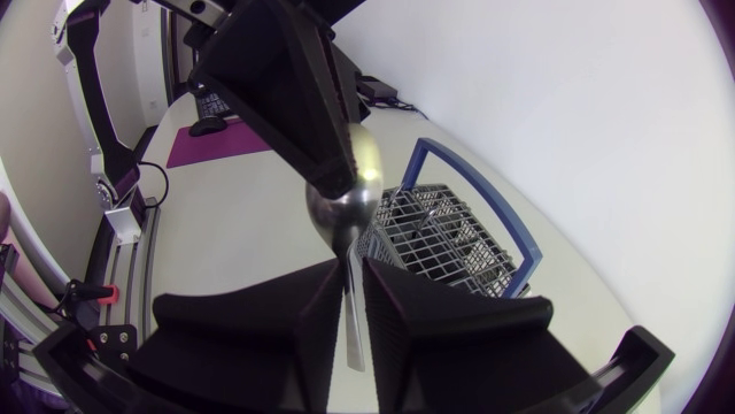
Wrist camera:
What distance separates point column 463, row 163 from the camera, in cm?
26.3
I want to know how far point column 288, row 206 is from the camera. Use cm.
49.4
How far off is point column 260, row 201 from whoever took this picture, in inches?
19.4
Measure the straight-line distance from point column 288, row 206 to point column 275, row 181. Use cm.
8.8
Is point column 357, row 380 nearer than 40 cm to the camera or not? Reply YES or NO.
YES
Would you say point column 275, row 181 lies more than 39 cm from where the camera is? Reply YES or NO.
YES
